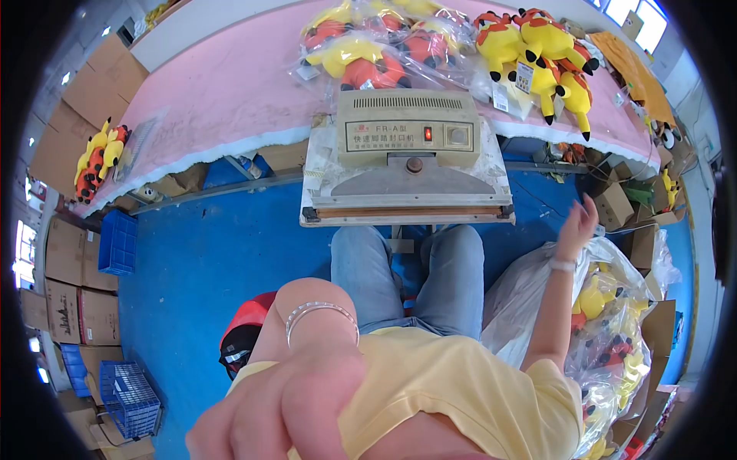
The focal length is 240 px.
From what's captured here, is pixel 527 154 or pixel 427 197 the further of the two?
pixel 527 154

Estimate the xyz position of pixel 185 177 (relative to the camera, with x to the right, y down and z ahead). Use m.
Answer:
(-1.117, -0.301, 1.069)

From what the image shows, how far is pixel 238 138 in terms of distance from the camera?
0.601 meters

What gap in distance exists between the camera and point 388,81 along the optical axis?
474mm

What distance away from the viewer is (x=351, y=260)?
23.78 inches

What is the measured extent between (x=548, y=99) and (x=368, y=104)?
1.907 feet

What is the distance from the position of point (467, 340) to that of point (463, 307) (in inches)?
10.51

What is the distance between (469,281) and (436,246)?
0.168 meters

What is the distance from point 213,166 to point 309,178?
47.04 inches

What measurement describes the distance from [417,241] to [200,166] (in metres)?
1.398

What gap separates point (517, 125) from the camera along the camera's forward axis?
1.862 feet

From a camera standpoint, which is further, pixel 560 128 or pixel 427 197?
pixel 560 128

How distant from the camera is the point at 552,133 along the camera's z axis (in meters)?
0.551

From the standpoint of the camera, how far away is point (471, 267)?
0.576 meters

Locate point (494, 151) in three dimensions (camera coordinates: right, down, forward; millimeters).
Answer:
(312, -191, 514)

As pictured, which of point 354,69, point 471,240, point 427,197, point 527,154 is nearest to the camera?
point 427,197

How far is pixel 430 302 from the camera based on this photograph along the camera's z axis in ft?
1.873

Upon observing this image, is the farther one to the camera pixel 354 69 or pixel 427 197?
pixel 354 69

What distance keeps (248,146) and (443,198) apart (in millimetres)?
585

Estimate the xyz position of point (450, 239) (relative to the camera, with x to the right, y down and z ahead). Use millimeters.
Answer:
(229, 35, 654)

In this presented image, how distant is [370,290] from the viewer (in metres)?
0.573

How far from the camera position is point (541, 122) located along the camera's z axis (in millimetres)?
537

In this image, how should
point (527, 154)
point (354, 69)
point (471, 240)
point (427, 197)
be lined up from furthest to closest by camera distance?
point (527, 154), point (471, 240), point (354, 69), point (427, 197)
